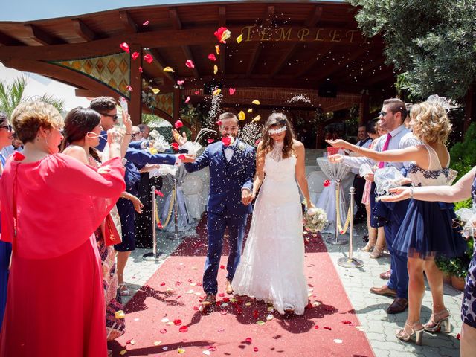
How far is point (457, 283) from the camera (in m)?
4.496
